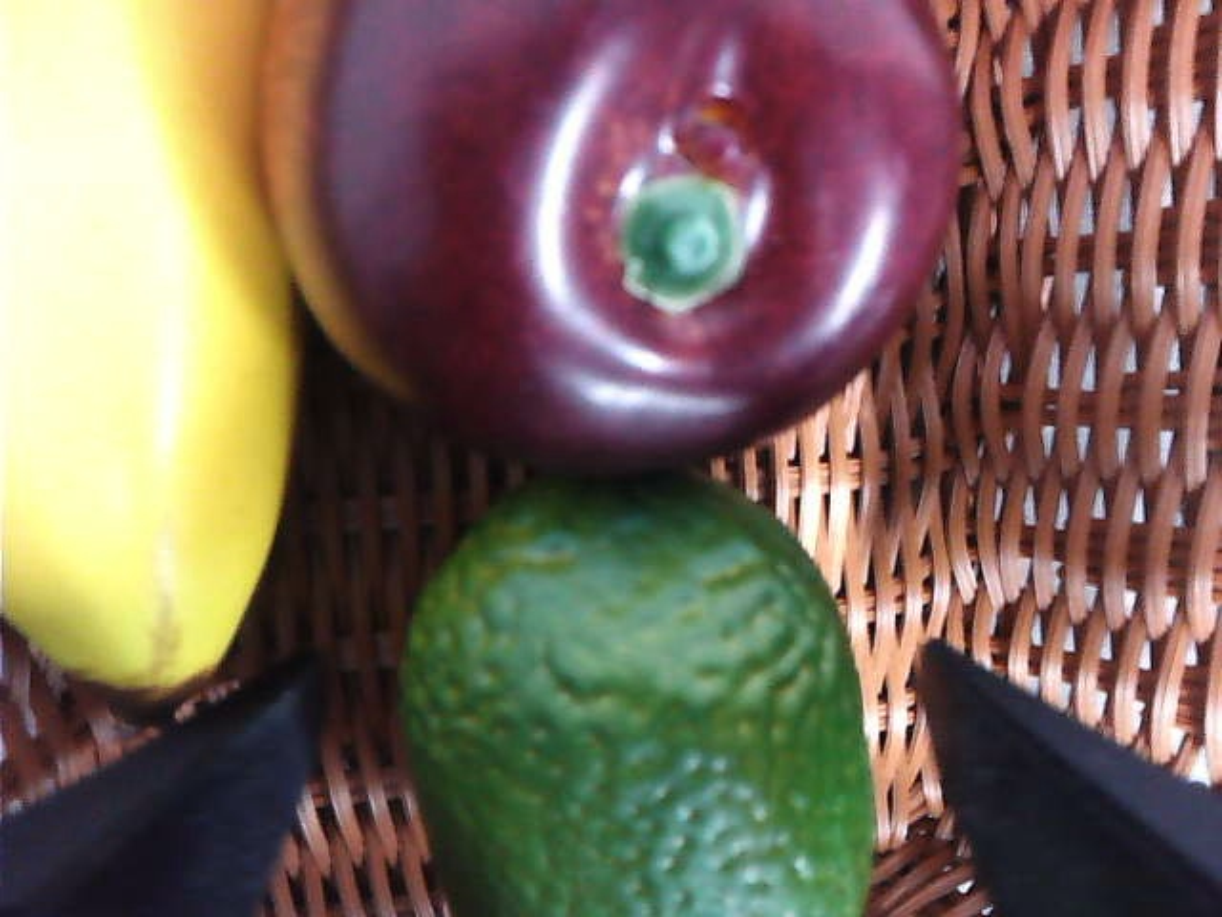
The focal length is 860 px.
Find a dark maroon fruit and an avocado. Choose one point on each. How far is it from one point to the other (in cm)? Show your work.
Dark maroon fruit: pixel (631, 213), depth ≈ 7.8 cm
Avocado: pixel (642, 707), depth ≈ 8.8 cm
Difference across the image ≈ 4.7 cm
Depth difference = 8.8 − 7.8 = 1.0 cm
Straight-line distance = √(difference across the image² + depth difference²) = √(4.7² + 1.0²) = 4.8 cm
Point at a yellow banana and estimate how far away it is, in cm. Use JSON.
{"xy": [136, 325], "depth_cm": 8.9}
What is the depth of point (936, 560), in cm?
15.2
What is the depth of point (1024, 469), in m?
0.139
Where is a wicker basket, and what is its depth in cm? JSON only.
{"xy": [1070, 383], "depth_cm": 13.1}
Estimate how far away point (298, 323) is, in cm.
10.2
